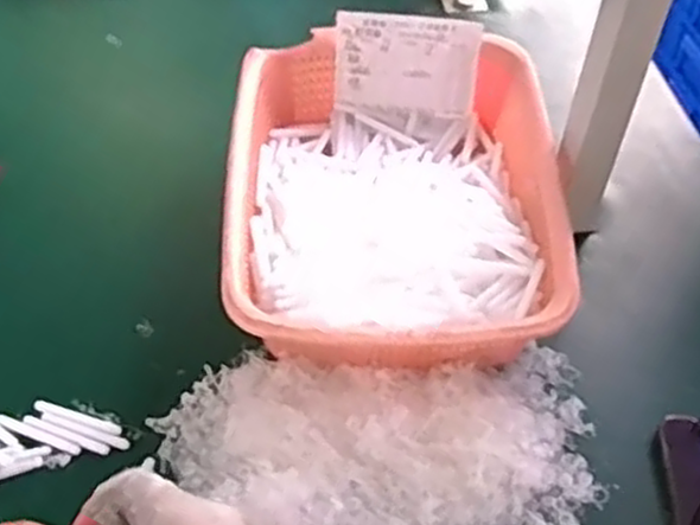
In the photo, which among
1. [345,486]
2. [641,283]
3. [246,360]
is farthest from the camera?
[641,283]

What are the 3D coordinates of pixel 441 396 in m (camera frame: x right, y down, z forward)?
(0.055, 0.080, 0.523)

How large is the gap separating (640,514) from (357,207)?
0.27 meters

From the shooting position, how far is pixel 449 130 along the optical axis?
2.339ft

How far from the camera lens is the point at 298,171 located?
647 millimetres

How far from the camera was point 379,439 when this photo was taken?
1.659 feet

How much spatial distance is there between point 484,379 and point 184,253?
32.4 centimetres

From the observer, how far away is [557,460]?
526 mm

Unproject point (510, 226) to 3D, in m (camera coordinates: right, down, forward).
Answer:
(0.110, -0.023, 0.612)

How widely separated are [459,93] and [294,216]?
0.19 meters

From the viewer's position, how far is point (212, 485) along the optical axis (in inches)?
19.75

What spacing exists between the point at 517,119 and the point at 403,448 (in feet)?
0.93

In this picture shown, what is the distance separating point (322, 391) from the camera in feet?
1.75

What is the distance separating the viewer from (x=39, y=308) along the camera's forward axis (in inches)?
26.88

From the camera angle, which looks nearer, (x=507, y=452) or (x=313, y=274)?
(x=507, y=452)

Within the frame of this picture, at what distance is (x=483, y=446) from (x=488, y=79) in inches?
12.53

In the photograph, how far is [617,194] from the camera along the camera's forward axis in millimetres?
709

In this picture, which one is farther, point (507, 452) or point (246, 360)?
point (246, 360)

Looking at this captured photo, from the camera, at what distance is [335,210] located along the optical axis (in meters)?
0.62

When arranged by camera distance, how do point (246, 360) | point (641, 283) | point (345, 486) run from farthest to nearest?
point (641, 283)
point (246, 360)
point (345, 486)

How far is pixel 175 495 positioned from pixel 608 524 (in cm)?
26.1

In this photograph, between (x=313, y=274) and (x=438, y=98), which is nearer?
(x=313, y=274)

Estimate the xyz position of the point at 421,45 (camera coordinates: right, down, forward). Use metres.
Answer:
(0.054, -0.162, 0.691)
